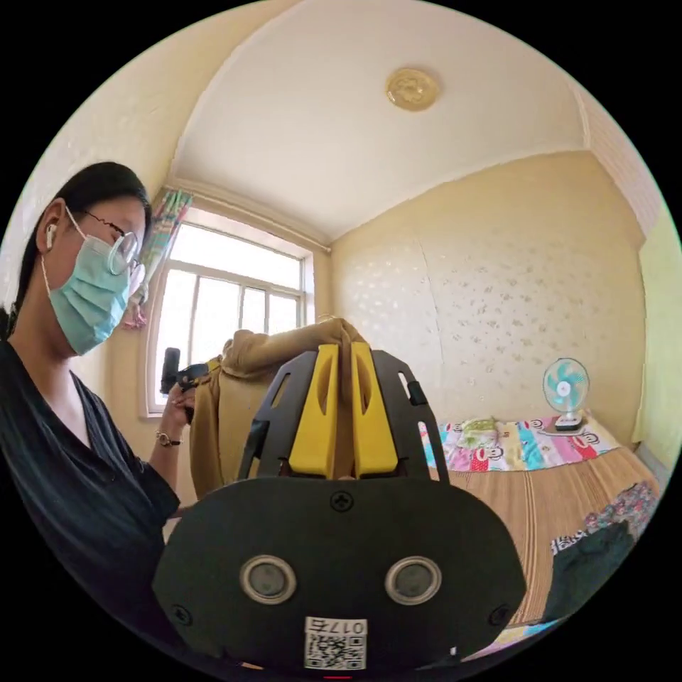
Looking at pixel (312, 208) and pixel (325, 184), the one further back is pixel (312, 208).
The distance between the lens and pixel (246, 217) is 1.9 meters.
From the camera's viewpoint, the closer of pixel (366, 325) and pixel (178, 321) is pixel (178, 321).
